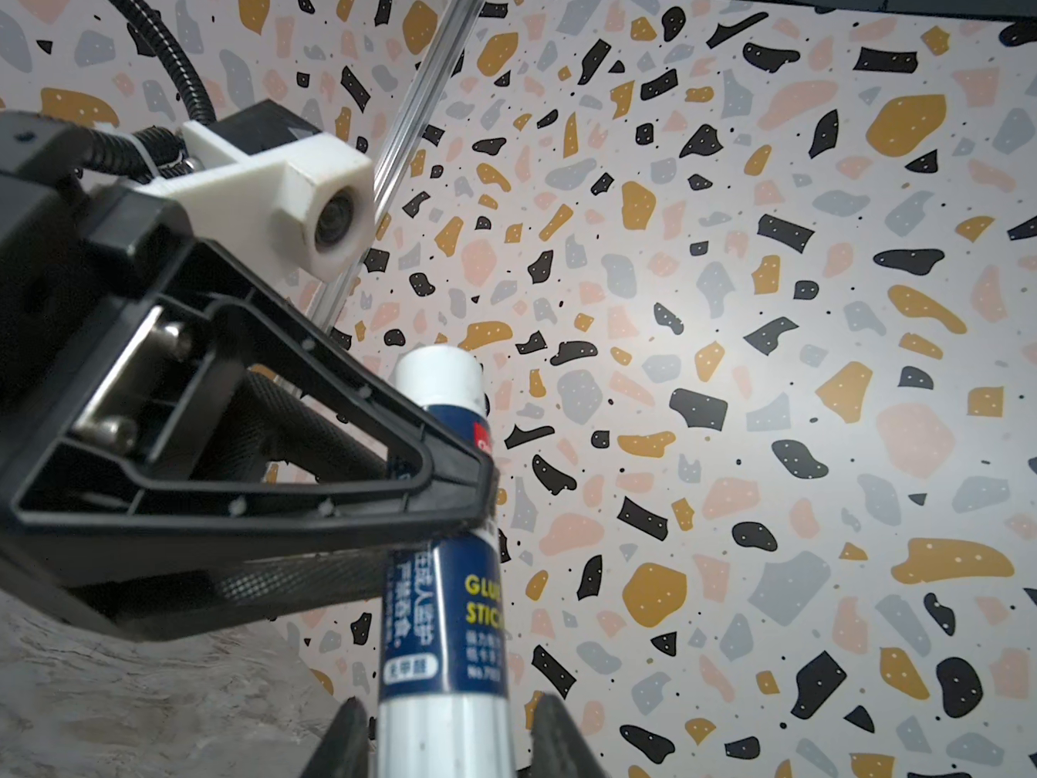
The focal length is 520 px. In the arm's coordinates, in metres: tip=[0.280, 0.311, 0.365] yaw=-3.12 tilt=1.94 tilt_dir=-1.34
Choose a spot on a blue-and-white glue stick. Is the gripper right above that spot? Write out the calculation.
Blue-and-white glue stick: at (444, 744)
Where the gripper would land: (445, 723)
Error right in the picture ≈ 0.000 m
Error up in the picture ≈ -0.007 m
Picture right, in the arm's axes = (cos(yaw), sin(yaw)) = (cos(-3.12), sin(-3.12)) = (-1.000, -0.022)
Picture up, in the arm's axes = (-sin(yaw), cos(yaw)) = (0.022, -1.000)
Move = error right × picture right + error up × picture up = 0.000 × (-1.000, -0.022) + (-0.007) × (0.022, -1.000) = (0.000, 0.007) m
New position = tip + move = (0.280, 0.311) + (0.000, 0.007) = (0.280, 0.318) m
Distance to move = √(0.000² + 0.007²) = 0.007 m
Lined up (within 0.02 m)? 0.007 < 0.02, so yes
